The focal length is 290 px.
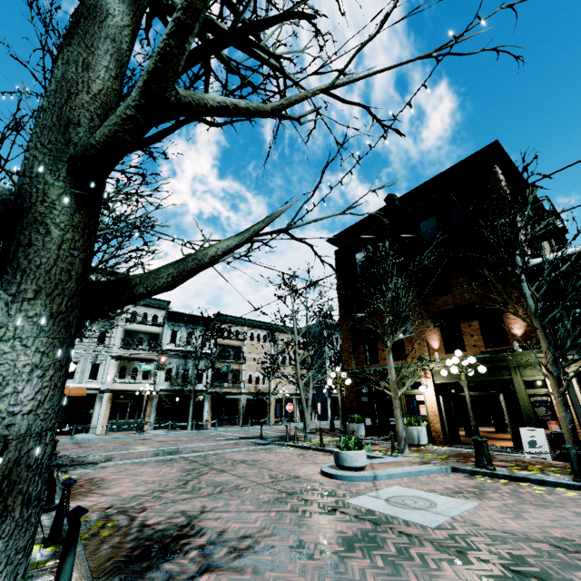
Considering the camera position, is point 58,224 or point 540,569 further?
point 540,569

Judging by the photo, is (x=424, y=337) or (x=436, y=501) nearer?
(x=436, y=501)

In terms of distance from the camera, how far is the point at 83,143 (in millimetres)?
1248

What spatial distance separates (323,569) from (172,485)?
5939 mm

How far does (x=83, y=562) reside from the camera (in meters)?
3.80

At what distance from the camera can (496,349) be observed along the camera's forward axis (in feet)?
42.6

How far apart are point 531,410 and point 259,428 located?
21.9 metres

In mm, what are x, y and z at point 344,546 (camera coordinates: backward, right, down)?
(-4477, 832, 3952)

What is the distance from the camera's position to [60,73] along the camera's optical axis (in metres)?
1.29

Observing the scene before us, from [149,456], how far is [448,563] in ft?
42.4

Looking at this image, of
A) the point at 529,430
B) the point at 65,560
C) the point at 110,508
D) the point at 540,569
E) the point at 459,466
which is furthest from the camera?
the point at 529,430

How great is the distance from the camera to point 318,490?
7457 millimetres

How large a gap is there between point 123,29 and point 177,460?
45.2 feet

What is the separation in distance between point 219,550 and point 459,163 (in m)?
18.6

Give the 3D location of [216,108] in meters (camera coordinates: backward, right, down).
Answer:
(-1.27, -0.32, -0.80)

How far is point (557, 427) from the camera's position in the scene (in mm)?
11016

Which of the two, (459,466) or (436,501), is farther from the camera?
(459,466)

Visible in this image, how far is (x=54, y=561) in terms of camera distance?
386cm

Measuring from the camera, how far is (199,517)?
5.72 meters

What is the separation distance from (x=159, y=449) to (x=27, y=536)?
55.4 ft

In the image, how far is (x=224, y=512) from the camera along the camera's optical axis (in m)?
6.00

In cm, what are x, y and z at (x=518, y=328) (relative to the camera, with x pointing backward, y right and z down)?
(-1251, 983, 162)

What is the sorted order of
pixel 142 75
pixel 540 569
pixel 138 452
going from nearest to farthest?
pixel 142 75, pixel 540 569, pixel 138 452
